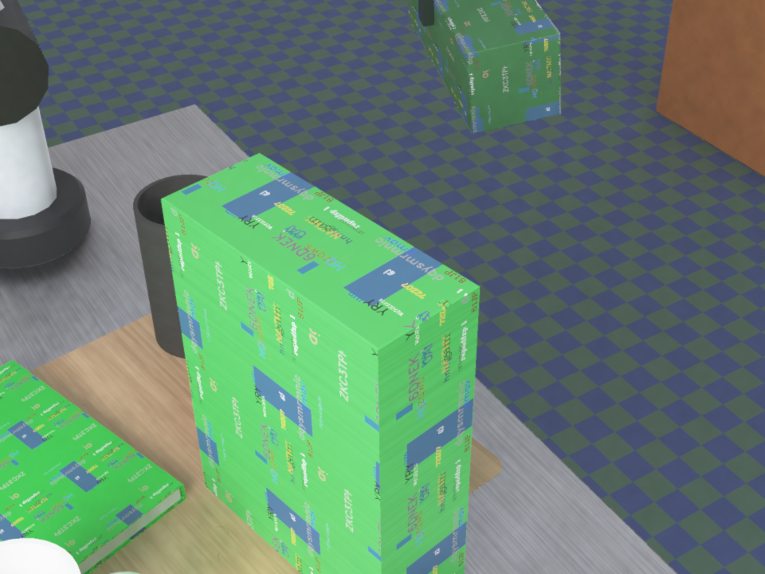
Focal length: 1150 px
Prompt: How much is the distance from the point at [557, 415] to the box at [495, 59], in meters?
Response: 1.207 m

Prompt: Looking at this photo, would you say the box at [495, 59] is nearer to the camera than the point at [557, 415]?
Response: yes

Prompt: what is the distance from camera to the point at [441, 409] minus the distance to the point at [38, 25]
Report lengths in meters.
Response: -2.742 m

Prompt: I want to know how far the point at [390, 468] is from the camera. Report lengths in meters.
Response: 0.548 m

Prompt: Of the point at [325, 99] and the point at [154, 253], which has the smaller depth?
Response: the point at [154, 253]

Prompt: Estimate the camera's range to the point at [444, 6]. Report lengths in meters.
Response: 0.966 m

